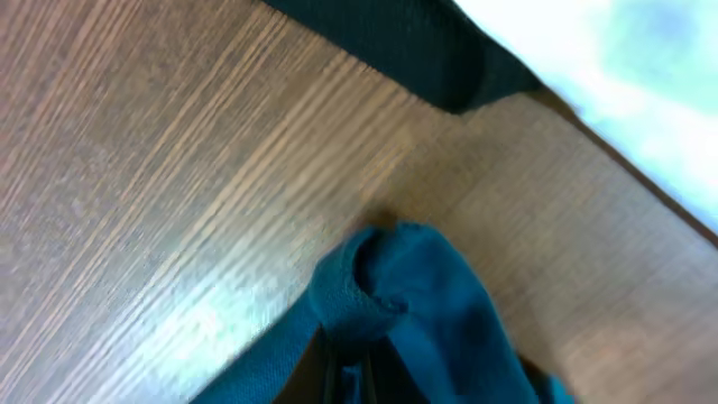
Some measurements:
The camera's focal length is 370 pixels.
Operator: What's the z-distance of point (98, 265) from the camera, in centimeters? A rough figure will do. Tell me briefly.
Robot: From the lens, point (98, 265) is about 14 cm away.
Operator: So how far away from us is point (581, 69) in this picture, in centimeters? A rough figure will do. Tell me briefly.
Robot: The range from the camera to point (581, 69) is 9 cm.
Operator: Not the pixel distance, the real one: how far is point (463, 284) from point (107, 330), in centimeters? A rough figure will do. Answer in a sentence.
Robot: The segment joining point (463, 284) and point (107, 330) has a length of 14 cm.
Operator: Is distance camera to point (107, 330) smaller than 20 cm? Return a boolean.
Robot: True
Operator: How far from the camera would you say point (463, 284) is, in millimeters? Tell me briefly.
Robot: The distance from the camera to point (463, 284) is 107 mm.
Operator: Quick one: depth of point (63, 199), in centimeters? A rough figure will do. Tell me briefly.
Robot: The range from the camera to point (63, 199) is 13 cm.
